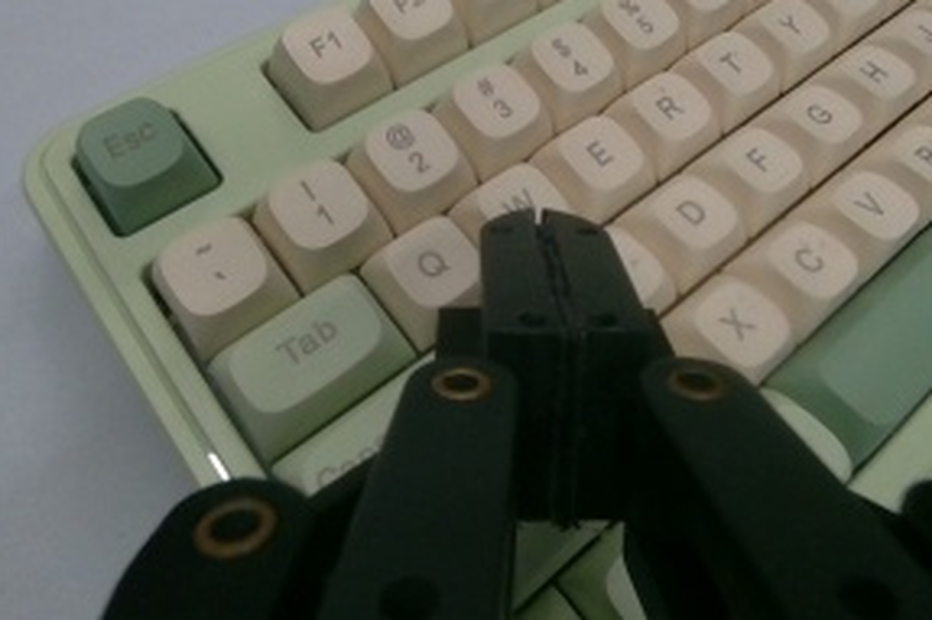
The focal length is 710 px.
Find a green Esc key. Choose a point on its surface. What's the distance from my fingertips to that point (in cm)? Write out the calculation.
Where the fingertips would meet: at (524, 278), depth ≈ 11.4 cm
Green Esc key: at (147, 170), depth ≈ 11.5 cm
Forward = object depth − fingertip depth = 11.5 − 11.4 = 0.1 cm
Right of the fingertips ≈ -6.1 cm
Down from the fingertips ≈ -1.7 cm
Straight-line distance = √(forward² + right² + down²) = √(0.1² + (-6.1)² + (-1.7)²) = 6.3 cm
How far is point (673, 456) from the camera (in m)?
0.062
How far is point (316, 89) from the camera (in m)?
0.127
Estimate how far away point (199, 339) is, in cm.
10.8
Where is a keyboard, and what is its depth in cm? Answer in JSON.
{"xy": [780, 53], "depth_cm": 14.6}
